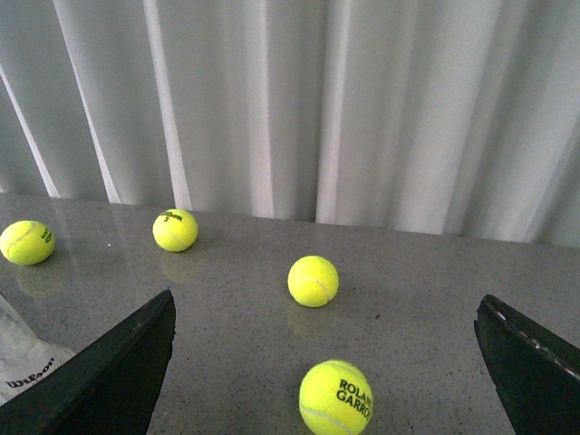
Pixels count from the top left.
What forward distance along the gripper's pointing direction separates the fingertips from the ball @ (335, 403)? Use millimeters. 107 millimeters ahead.
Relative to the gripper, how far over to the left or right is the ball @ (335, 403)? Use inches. My estimate is 1.2 inches to the right.
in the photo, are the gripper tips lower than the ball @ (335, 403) No.
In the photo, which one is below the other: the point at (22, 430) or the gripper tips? The point at (22, 430) appears below the gripper tips in the photo.
